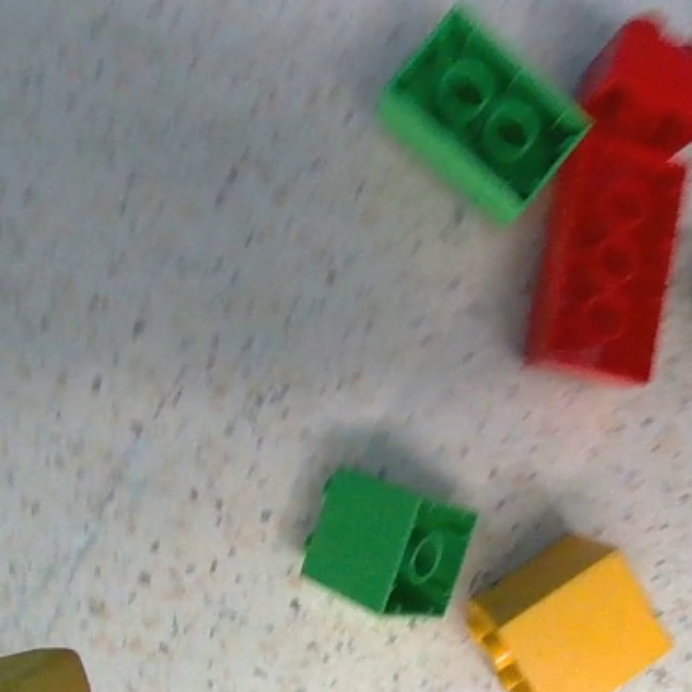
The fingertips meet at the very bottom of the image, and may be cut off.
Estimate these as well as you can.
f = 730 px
**The gripper tips — how far from the green brick at pixel (386, 542)?
A) 0.053 m
B) 0.086 m**
B

**How far must the fingertips go to be at the yellow brick at pixel (568, 627)?
A) 0.401 m
B) 0.201 m
C) 0.101 m**
C

